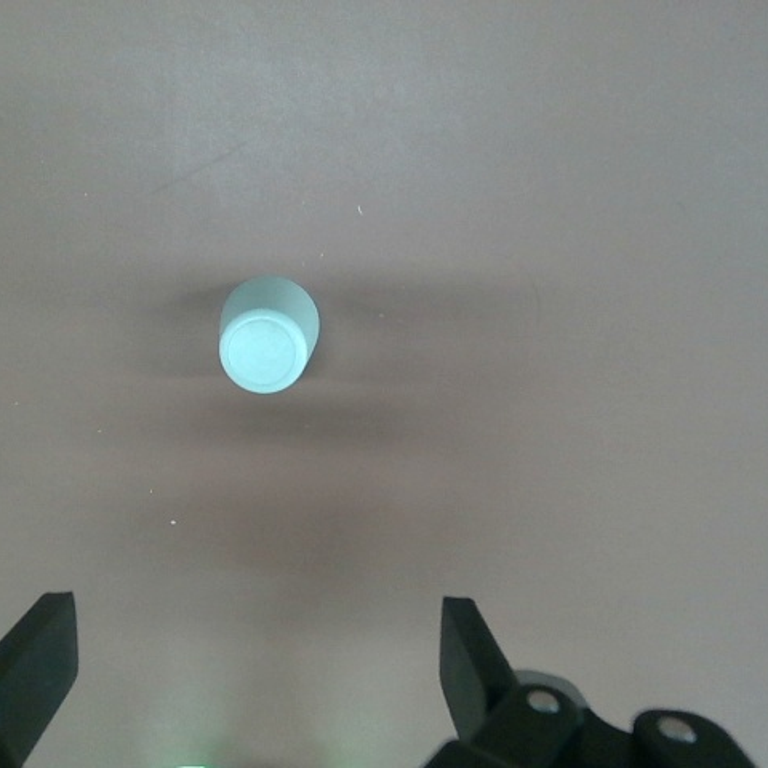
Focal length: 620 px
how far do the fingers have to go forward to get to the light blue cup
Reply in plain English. I'd say 23.3cm.
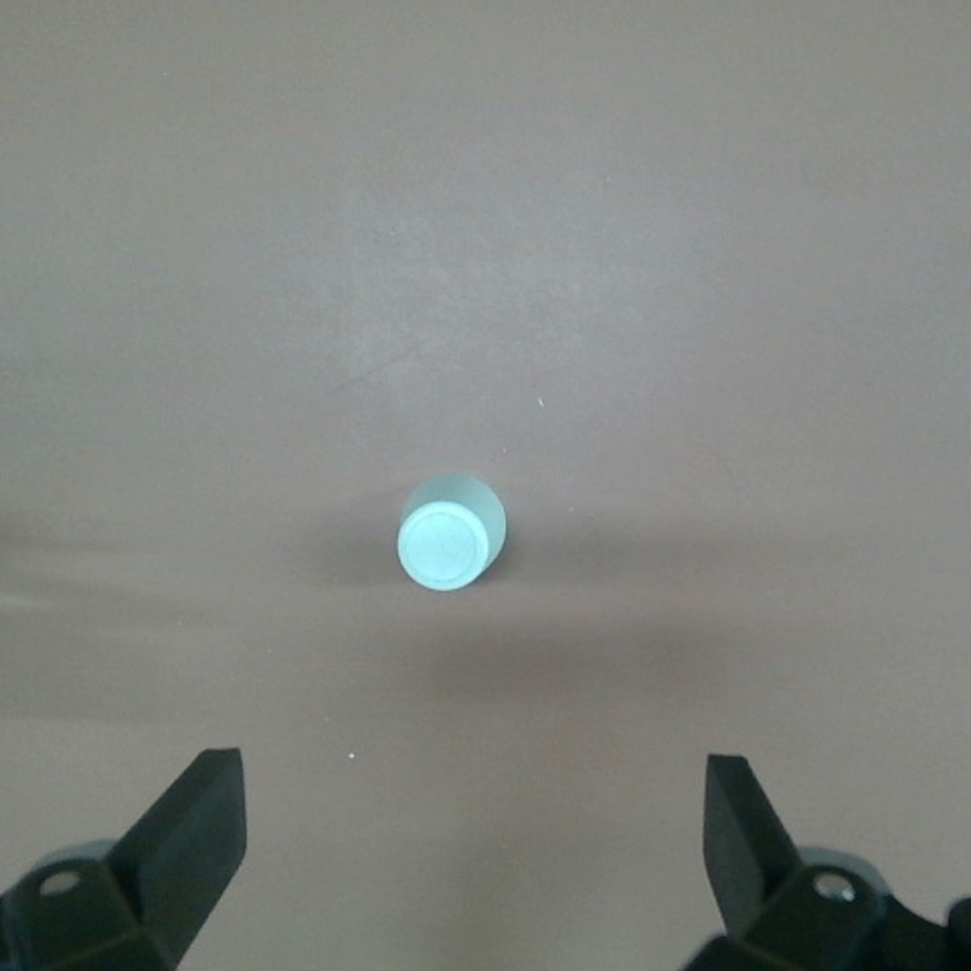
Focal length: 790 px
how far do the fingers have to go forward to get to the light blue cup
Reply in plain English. I'd say 31.8cm.
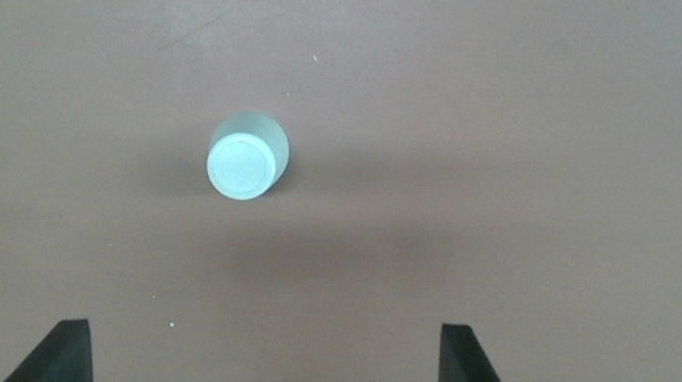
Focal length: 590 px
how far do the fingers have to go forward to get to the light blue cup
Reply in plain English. I'd say 31.6cm.
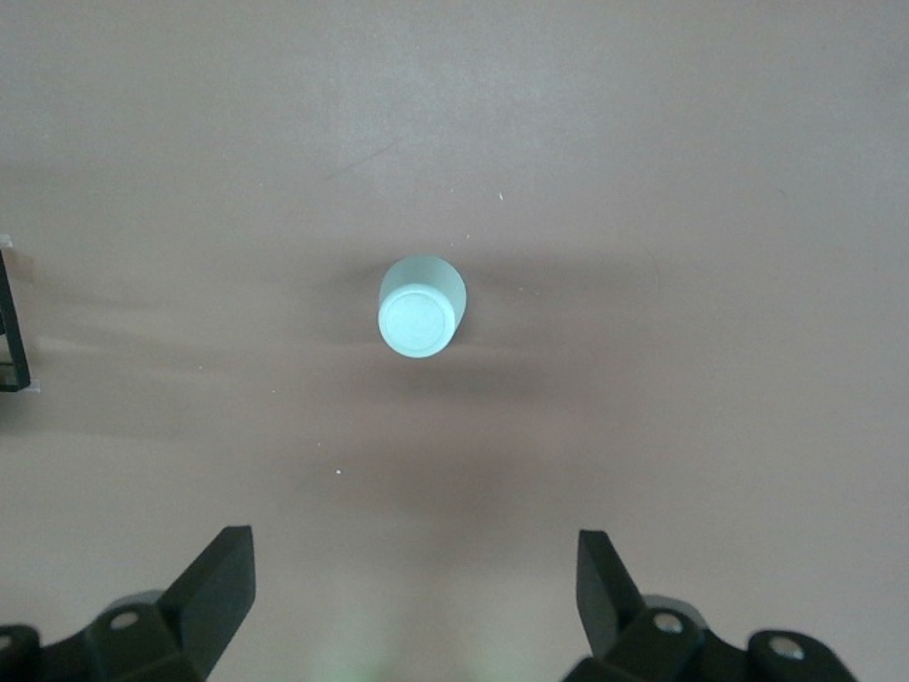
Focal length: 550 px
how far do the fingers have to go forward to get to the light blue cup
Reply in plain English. I'd say 23.8cm.
